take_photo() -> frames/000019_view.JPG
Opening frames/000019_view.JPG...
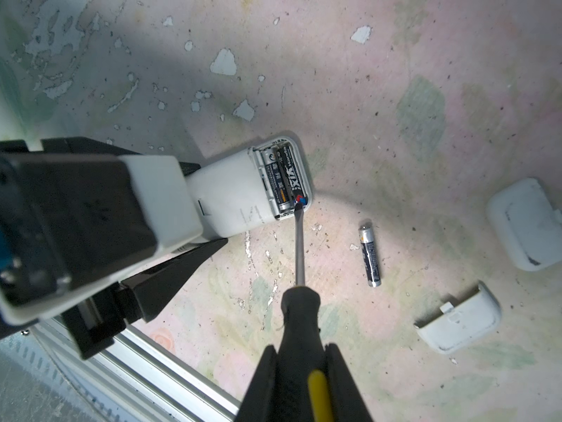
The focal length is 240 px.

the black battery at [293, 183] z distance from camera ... 175 mm
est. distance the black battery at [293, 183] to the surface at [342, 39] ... 97 mm
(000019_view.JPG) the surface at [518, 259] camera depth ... 145 mm
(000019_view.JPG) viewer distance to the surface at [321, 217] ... 184 mm
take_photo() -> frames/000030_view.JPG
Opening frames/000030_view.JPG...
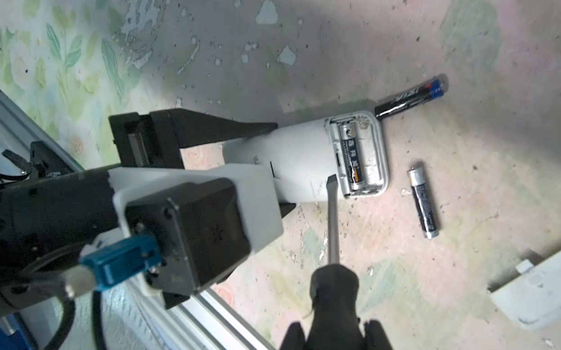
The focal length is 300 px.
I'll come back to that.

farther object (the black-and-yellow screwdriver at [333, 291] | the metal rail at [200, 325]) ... the metal rail
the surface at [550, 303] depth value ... 145 mm
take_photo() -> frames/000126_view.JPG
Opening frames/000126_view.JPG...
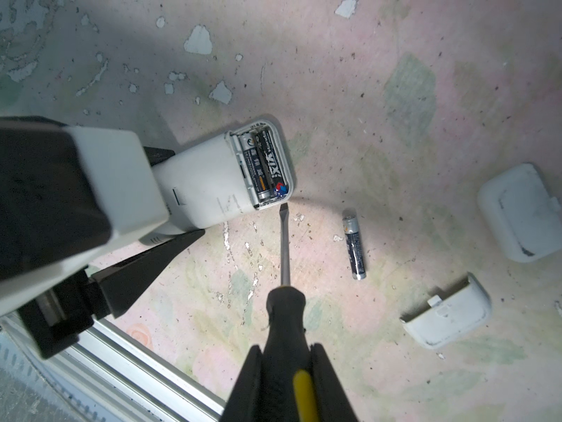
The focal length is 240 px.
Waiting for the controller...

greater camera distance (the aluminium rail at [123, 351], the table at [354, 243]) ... the aluminium rail
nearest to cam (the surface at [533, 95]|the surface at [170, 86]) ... the surface at [533, 95]
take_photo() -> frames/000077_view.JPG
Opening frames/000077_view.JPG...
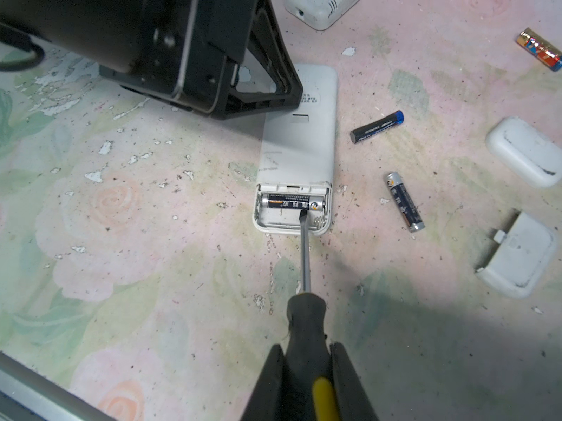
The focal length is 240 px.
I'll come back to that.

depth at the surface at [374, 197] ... 170 mm
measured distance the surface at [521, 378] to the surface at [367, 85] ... 220 mm
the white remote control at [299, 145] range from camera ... 176 mm
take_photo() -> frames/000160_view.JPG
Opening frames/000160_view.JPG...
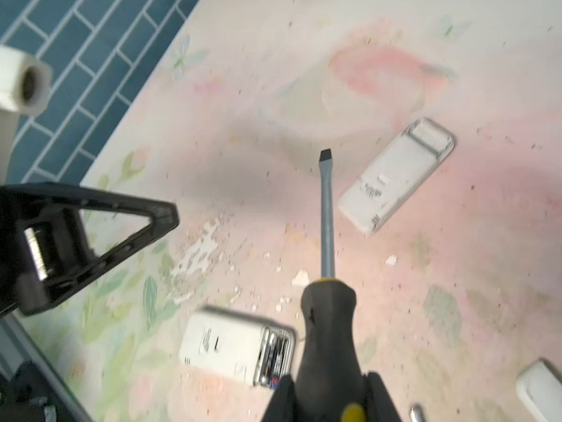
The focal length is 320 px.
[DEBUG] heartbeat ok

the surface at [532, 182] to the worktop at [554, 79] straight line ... 115 mm
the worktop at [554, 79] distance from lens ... 298 mm
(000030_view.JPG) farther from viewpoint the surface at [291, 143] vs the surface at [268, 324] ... the surface at [268, 324]
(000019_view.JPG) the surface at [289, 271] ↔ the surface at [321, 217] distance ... 51 mm
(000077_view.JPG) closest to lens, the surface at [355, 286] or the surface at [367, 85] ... the surface at [355, 286]
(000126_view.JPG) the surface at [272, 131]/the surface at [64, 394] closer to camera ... the surface at [272, 131]
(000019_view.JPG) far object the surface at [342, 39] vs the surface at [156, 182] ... the surface at [342, 39]
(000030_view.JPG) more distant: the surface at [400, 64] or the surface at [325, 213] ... the surface at [325, 213]
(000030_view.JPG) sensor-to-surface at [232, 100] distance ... 272 mm
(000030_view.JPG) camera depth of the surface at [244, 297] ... 302 mm
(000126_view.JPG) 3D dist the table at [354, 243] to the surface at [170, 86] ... 173 mm
